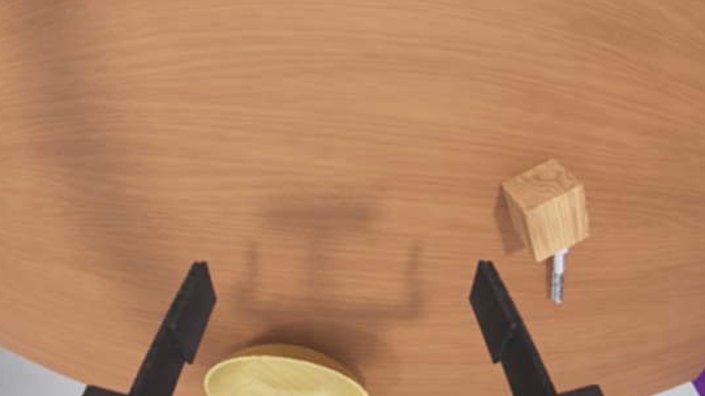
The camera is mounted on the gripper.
Query: Between the bowl seen at column 288, row 391 and pixel column 623, row 120, how far is it in inches?
Result: Approx. 14.9 inches
Query: Depth reading at the bolt seen at column 558, row 275 in inches?
Result: Approx. 9.3 inches
Query: Quick check: how far is the bolt seen at column 558, row 275 from the block seen at column 547, row 209 in inches?
Result: Approx. 3.6 inches
Query: What is the Euclidean distance between pixel column 240, row 249 and pixel column 425, row 37 in inches?
Result: Approx. 7.2 inches
